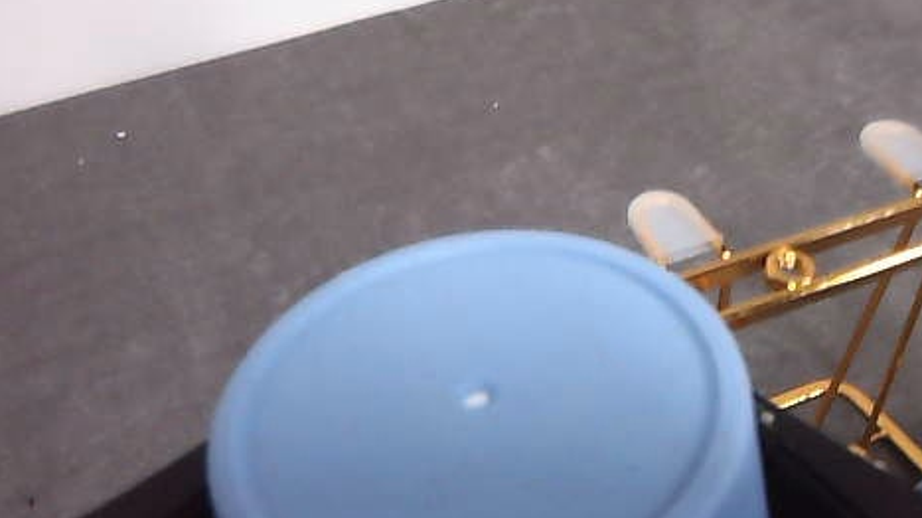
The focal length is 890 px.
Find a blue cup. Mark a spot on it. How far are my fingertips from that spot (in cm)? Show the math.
Where the fingertips would meet: pixel (513, 423), depth: about 13.3 cm
Blue cup: pixel (488, 477), depth: about 8.7 cm
Forward = object depth - fingertip depth = 8.7 - 13.3 = -4.6 cm
Right of the fingertips: about -0.2 cm
Down from the fingertips: about -0.4 cm
Distance = sqrt(forward^2 + right^2 + down^2) = sqrt((-4.6)^2 + (-0.2)^2 + (-0.4)^2) = 4.6 cm
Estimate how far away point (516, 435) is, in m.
0.091
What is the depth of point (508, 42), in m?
0.614
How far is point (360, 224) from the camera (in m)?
0.485
